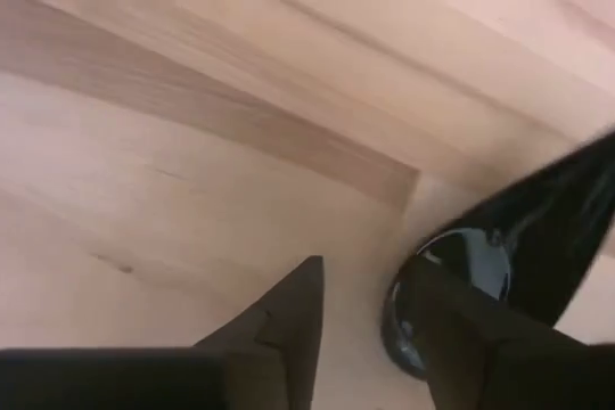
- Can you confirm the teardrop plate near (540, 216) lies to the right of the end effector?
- Yes.
